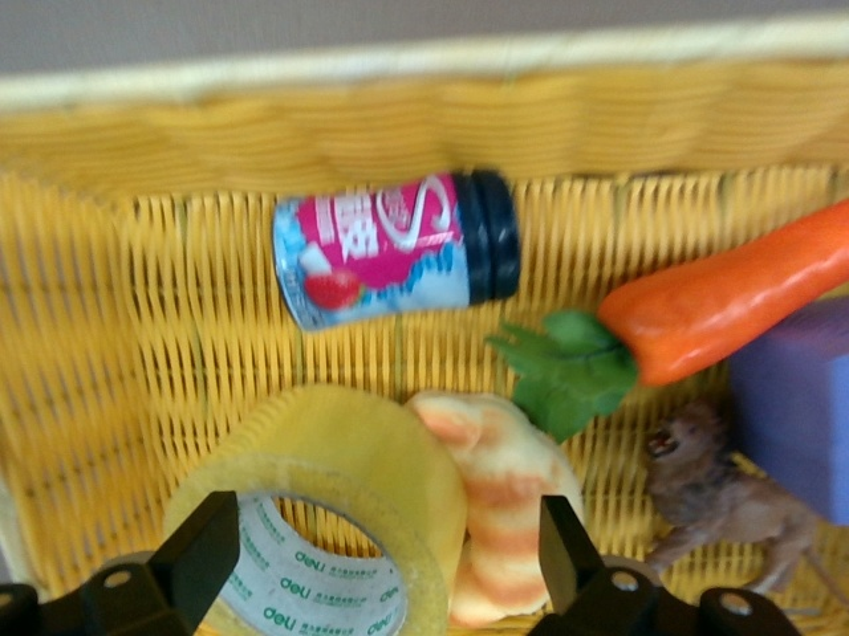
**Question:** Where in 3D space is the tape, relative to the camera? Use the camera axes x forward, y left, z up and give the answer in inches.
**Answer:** (6.6, 1.3, -2.2)

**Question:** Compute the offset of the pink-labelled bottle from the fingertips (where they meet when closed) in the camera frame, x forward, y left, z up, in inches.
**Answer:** (0.0, -0.1, 3.2)

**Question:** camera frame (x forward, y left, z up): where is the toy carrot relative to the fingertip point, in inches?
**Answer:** (0.6, -4.6, 2.6)

